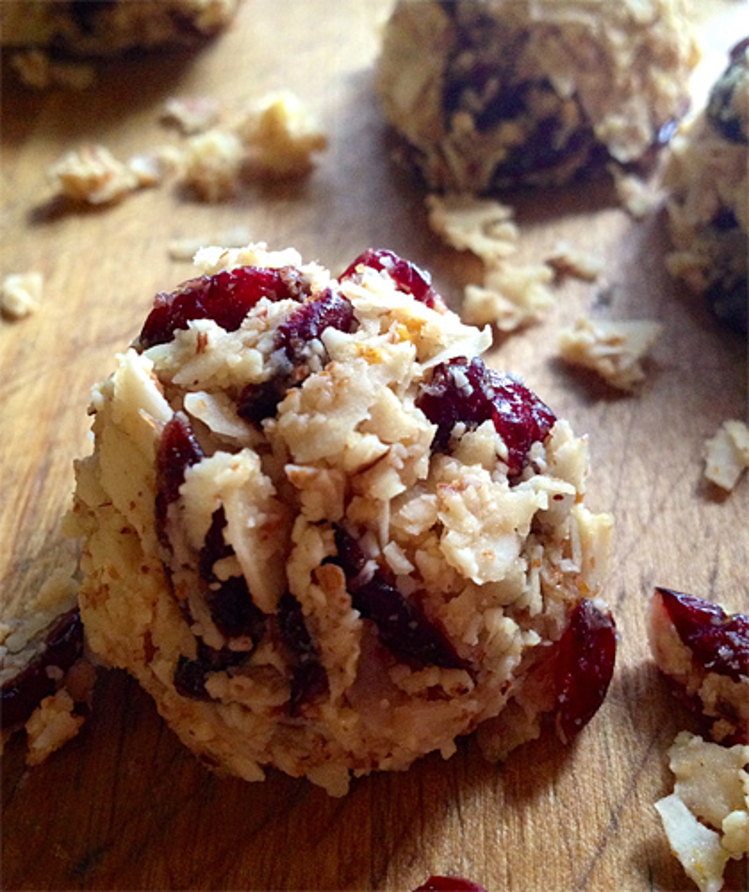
> Does the coconut macaroon ball located at (336, 525) measure less than 2 cm from side to side?
No.
> Does the coconut macaroon ball located at (336, 525) or the chopped nut piece located at (97, 175) sit farther from the camera?
The chopped nut piece.
> Say the depth of the shredded coconut located at (610, 348). (Unit: centimetres)
13.6 cm.
> how big is the dark cranberry bit located at (218, 300) lengthwise
(Unit: centimetres)
1.2 cm.
